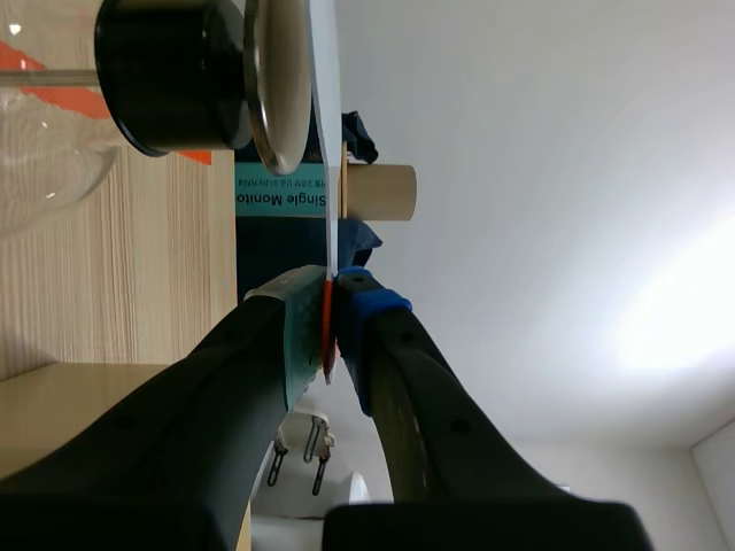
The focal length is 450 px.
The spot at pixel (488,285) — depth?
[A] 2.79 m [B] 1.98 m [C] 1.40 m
[C]
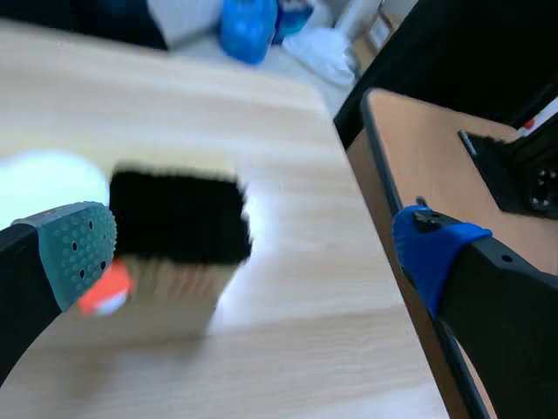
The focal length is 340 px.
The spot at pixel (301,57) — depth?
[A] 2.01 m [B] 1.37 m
[A]
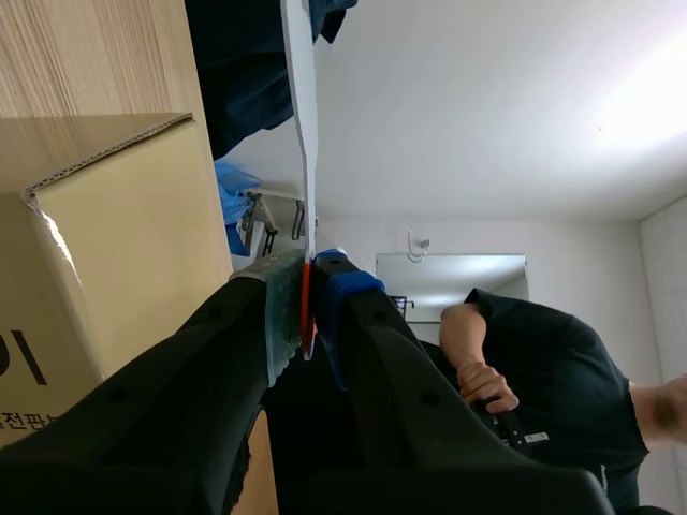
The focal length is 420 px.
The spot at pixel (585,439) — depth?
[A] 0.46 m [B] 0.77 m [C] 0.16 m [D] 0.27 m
[B]
